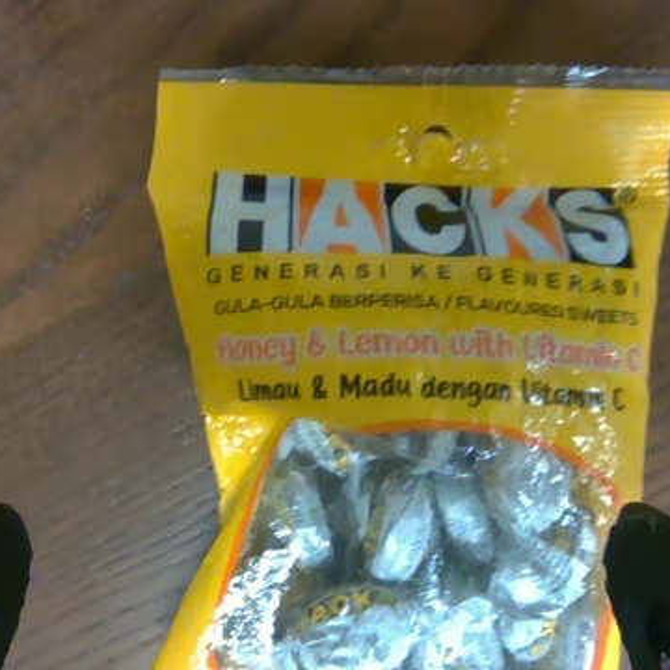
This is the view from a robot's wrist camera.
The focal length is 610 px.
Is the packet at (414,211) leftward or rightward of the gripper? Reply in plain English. From what I can see, right.
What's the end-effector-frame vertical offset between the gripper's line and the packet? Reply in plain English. A correction of 4.3 centimetres up.
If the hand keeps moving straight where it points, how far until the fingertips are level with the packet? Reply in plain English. 4.8 centimetres in the pointing direction.
